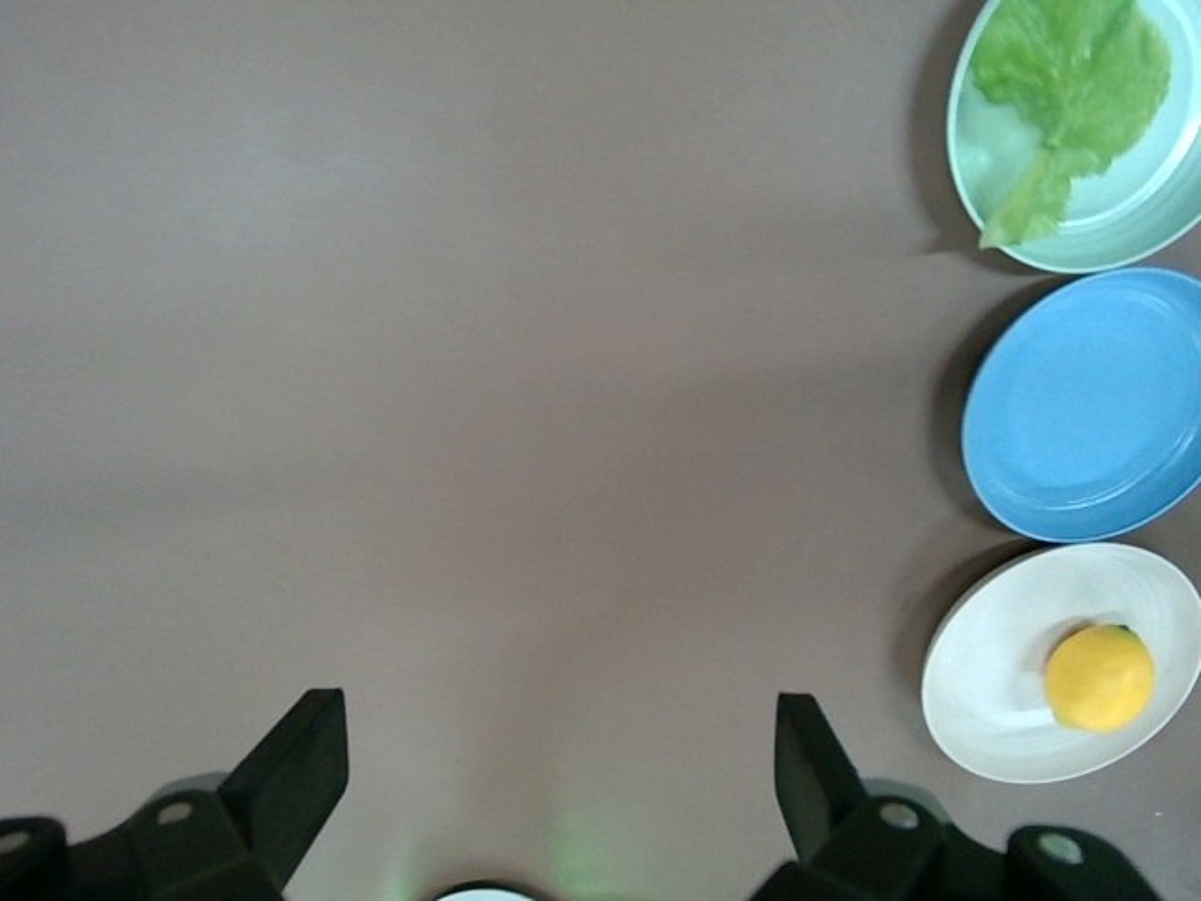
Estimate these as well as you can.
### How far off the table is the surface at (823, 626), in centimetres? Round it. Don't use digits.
Zero centimetres.

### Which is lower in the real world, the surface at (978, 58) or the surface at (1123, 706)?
The surface at (978, 58).

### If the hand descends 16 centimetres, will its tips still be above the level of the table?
Yep.

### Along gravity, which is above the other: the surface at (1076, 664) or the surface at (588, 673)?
The surface at (1076, 664).

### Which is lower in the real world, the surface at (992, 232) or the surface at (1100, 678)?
The surface at (992, 232).

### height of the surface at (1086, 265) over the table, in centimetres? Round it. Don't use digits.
Two centimetres.

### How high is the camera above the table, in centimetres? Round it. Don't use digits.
Forty-nine centimetres.

